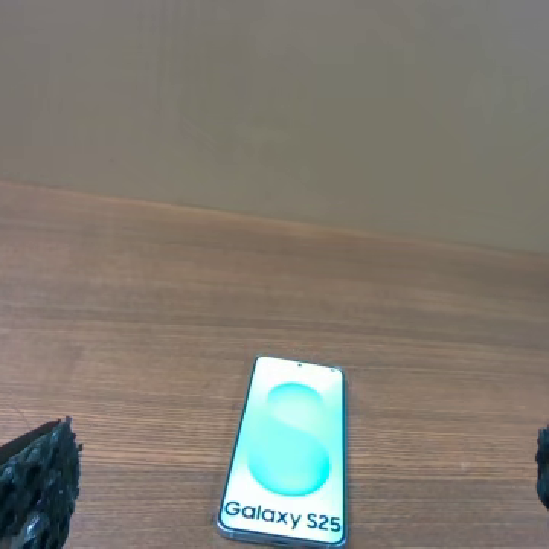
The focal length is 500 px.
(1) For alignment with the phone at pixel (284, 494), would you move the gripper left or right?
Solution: Left.
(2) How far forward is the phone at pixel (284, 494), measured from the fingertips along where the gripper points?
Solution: 12.7 centimeters.
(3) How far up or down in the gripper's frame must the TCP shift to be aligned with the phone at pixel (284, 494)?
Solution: 16.3 centimeters down.
